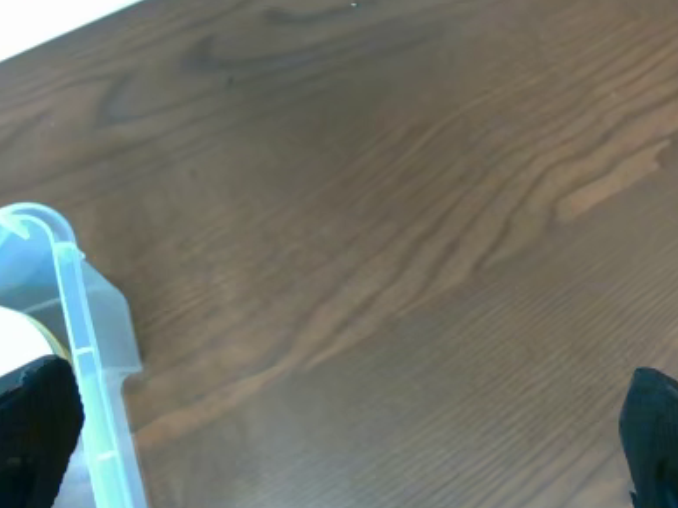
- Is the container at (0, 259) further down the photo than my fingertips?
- no
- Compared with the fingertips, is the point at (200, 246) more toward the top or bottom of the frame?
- top
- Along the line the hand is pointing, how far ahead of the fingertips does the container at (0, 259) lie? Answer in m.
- 0.205 m
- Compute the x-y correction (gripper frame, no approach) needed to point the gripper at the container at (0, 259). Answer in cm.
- left 19.5 cm; down 9.0 cm
